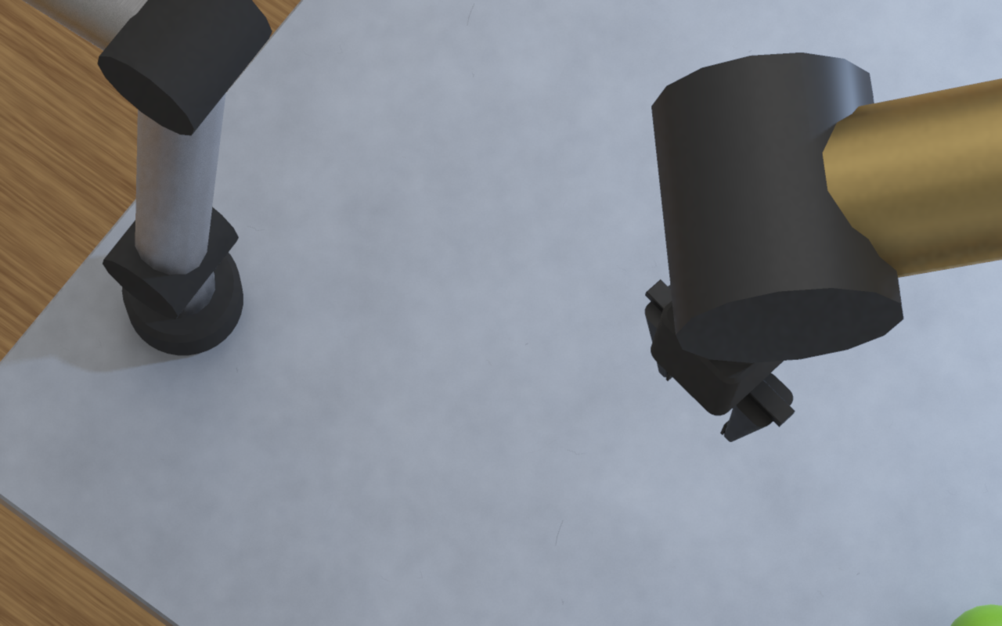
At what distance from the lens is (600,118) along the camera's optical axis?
5.944 feet

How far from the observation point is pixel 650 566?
1711mm

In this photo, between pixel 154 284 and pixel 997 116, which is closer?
pixel 997 116

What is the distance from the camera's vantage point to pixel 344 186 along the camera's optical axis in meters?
1.792

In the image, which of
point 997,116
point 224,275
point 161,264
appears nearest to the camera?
point 997,116

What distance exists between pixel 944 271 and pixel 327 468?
1.422 ft

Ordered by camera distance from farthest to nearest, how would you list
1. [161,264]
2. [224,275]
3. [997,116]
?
[224,275], [161,264], [997,116]

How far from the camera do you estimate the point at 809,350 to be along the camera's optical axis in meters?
1.240

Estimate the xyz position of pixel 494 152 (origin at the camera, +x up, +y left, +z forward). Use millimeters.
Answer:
(109, 5, 1802)

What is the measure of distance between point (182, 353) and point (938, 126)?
713mm

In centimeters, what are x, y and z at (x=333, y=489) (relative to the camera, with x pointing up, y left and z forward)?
(-11.5, 10.9, 172.4)

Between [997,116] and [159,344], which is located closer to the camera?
[997,116]

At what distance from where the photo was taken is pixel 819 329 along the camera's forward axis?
3.972 ft

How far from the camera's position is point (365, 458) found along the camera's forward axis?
1731 millimetres

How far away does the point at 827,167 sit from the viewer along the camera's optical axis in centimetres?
117.5

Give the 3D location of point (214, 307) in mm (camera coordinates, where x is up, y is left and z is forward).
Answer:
(4, 186, 1726)

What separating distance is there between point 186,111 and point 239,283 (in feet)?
1.525

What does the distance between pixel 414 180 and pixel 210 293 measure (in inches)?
6.60

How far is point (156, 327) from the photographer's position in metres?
1.721

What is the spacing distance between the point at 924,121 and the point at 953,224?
1.86 inches

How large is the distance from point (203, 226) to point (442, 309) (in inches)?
9.74

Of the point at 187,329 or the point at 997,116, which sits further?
the point at 187,329

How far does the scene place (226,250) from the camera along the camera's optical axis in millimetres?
1668
